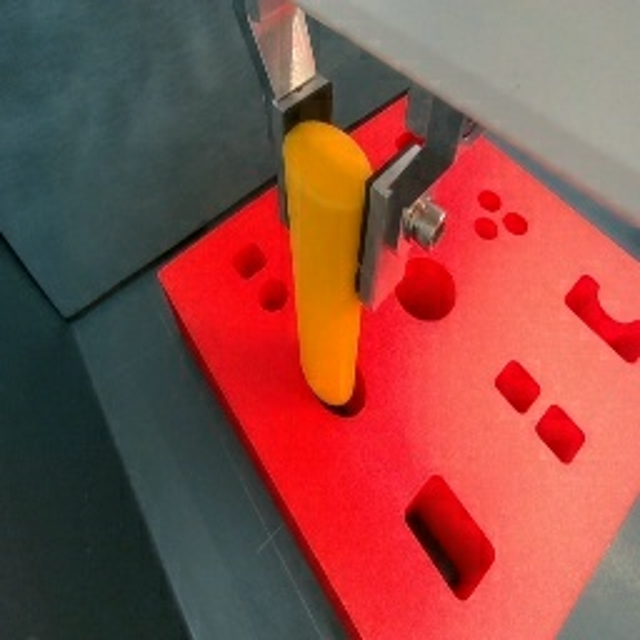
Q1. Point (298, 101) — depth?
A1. 129 mm.

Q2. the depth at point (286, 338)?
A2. 213 mm.

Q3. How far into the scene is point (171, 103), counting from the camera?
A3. 290 mm.

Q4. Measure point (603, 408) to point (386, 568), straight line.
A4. 127 mm.

